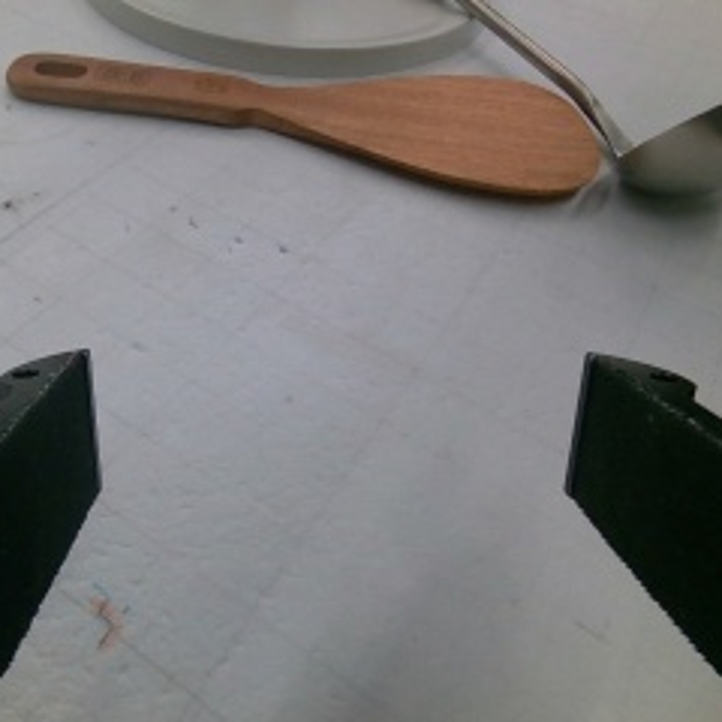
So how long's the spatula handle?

It's 3.7 in long.

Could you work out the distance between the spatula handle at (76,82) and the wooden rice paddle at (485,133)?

Roughly 6.1 in.

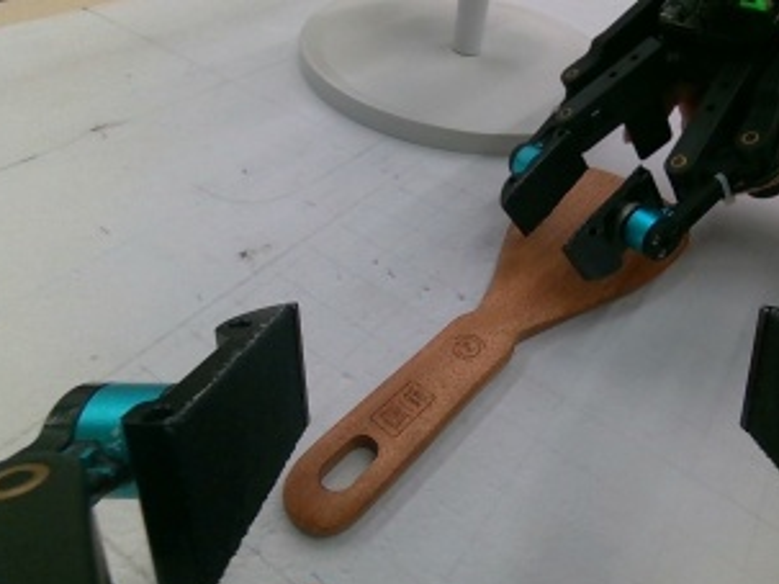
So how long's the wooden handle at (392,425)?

It's 3.7 in long.

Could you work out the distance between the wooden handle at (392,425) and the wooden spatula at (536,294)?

Roughly 3.2 in.

